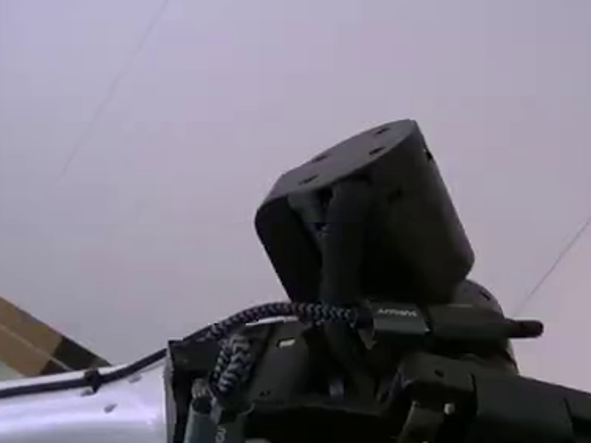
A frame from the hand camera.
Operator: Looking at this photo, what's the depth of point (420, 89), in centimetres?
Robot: 77.9 centimetres
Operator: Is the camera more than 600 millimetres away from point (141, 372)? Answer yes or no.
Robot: no
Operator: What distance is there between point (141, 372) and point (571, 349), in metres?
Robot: 0.523 metres
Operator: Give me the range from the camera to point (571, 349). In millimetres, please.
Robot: 649 millimetres
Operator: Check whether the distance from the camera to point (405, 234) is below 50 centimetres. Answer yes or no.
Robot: yes
